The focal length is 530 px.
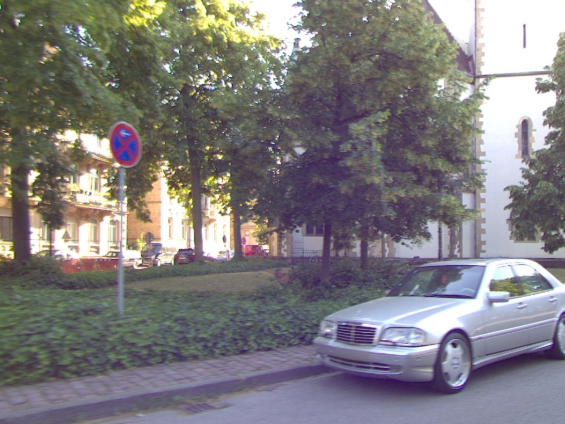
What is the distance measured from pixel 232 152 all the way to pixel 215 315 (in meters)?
5.61

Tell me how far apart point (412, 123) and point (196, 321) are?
6742 millimetres

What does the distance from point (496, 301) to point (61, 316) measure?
5.35m

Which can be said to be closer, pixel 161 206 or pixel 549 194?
pixel 549 194

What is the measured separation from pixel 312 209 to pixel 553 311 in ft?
17.0

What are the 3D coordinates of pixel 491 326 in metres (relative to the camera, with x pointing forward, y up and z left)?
(6.11, -1.32, -2.52)

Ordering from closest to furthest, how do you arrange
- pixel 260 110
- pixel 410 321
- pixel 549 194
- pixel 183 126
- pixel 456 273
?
pixel 410 321, pixel 456 273, pixel 260 110, pixel 549 194, pixel 183 126

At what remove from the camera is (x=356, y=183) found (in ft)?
36.0

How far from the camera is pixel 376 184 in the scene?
920cm

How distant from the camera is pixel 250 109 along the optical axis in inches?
476

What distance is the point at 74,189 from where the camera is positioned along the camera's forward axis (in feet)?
148

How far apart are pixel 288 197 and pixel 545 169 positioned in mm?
14105

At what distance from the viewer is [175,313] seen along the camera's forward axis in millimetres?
7549

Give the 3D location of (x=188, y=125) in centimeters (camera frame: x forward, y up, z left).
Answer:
(2814, 431, 483)

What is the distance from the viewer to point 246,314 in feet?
26.0

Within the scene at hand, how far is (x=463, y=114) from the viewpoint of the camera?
11.1 metres

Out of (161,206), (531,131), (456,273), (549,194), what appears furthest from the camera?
(161,206)

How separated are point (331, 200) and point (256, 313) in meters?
3.12

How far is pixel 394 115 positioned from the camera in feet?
38.7

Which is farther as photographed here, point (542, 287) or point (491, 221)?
point (491, 221)

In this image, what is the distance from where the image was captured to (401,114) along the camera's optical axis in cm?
1124

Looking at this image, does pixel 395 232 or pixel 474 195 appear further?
pixel 474 195

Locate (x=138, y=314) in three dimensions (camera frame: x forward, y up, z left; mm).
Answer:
(7296, -1330, 1940)
